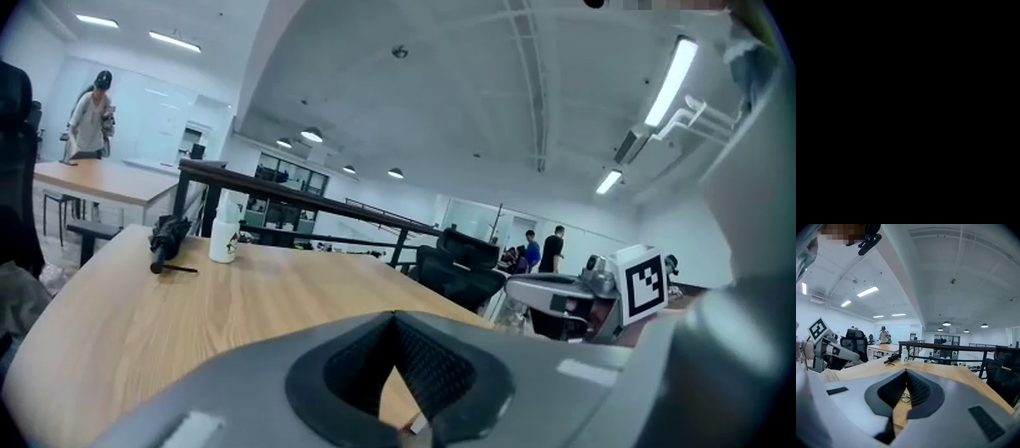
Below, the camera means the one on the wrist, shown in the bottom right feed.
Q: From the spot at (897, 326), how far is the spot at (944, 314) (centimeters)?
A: 410.3 cm
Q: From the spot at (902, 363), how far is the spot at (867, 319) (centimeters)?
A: 669.8 cm
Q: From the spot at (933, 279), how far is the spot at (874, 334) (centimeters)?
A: 637.3 cm
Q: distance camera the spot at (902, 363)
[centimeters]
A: 76.2 cm
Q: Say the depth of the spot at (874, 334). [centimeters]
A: 618.2 cm
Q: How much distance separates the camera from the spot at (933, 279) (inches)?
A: 80.6 in
